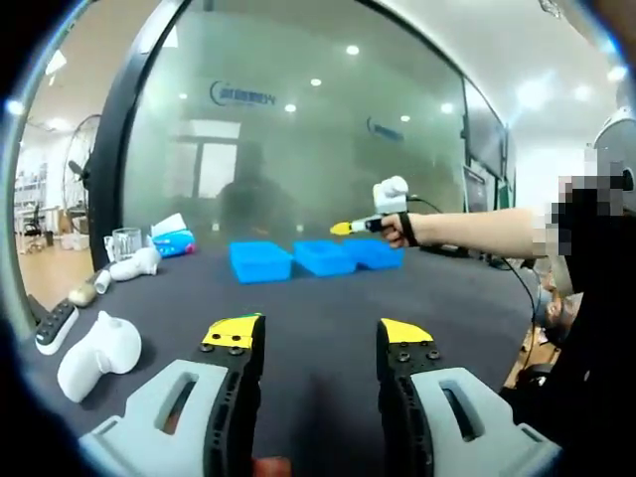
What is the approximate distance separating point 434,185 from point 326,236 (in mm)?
719

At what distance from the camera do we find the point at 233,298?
0.361 m

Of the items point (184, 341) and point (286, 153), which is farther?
point (286, 153)

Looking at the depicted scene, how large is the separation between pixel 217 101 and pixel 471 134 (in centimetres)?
96.2

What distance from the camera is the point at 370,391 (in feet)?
0.532

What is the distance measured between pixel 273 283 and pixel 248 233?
29.0cm

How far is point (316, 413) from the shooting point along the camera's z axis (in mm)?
133

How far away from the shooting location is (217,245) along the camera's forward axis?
62.3cm

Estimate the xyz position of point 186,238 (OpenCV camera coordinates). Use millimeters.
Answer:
(-395, 11, 508)

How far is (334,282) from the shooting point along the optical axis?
1.605 ft

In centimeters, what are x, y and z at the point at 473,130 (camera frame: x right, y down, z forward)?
(60.4, -42.0, 61.9)

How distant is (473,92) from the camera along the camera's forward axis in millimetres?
607

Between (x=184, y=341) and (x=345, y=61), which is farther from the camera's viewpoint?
(x=345, y=61)

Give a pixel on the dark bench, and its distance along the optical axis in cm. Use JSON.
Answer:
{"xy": [318, 288], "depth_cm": 45.4}

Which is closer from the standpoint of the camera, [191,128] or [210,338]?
[210,338]

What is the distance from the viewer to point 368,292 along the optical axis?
449 mm

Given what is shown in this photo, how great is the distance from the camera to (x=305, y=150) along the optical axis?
724 mm

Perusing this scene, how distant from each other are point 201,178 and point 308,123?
1.423 feet
